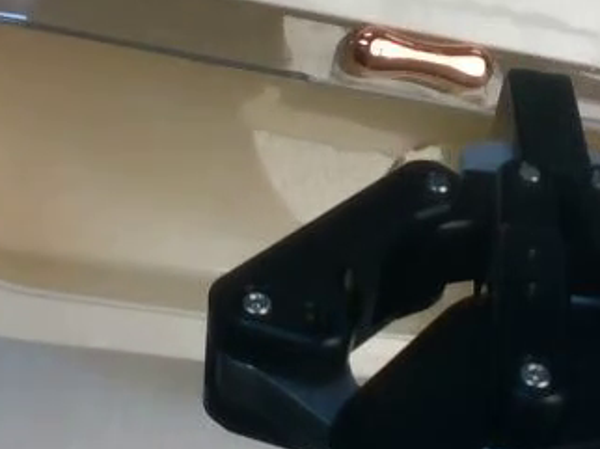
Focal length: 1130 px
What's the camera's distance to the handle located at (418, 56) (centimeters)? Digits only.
33.8
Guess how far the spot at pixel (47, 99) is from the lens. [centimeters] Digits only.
58.2
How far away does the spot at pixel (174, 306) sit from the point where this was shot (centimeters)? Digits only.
46.0
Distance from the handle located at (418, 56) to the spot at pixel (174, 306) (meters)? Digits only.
0.170
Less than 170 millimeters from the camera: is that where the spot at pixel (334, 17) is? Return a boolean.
False
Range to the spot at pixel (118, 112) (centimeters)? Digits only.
58.8
